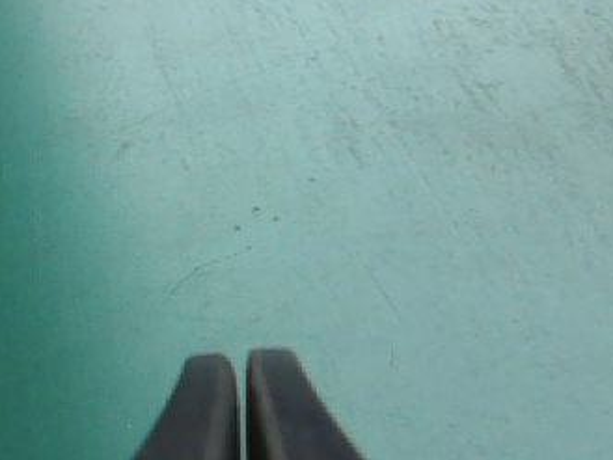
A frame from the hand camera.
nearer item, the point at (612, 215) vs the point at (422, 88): the point at (612, 215)
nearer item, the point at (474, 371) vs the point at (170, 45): the point at (474, 371)
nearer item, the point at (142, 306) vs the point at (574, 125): the point at (142, 306)
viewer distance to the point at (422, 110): 430 mm
